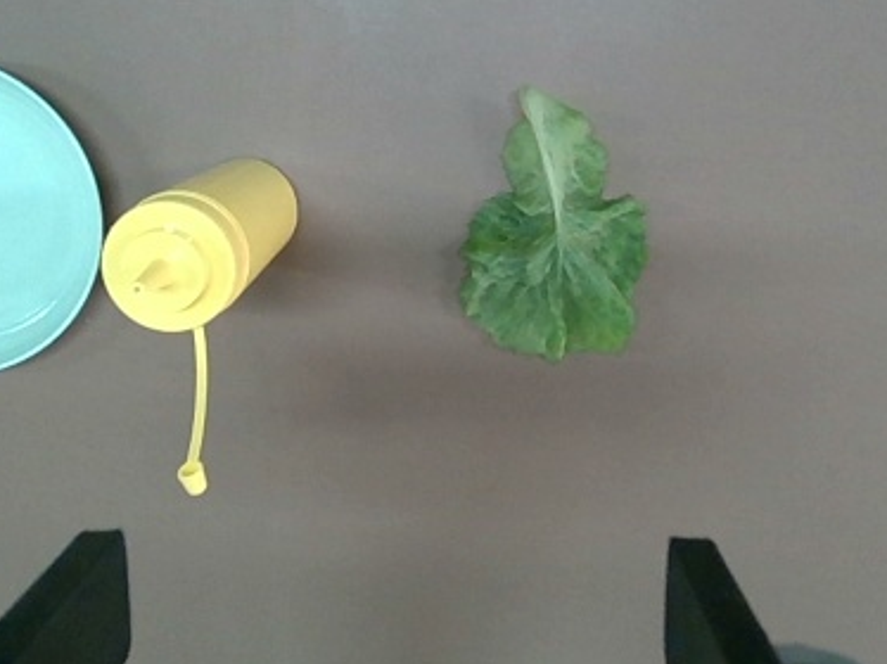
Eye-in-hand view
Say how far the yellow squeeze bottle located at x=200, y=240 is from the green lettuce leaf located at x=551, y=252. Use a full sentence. The yellow squeeze bottle located at x=200, y=240 and the green lettuce leaf located at x=551, y=252 sit about 9.0 inches from each other.
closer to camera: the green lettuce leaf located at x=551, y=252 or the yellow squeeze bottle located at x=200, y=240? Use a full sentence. In the depth comparison of the green lettuce leaf located at x=551, y=252 and the yellow squeeze bottle located at x=200, y=240, the closer one is the yellow squeeze bottle.
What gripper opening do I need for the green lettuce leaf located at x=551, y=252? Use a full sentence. To fit around the green lettuce leaf located at x=551, y=252, the fingers should spread 4.2 inches.
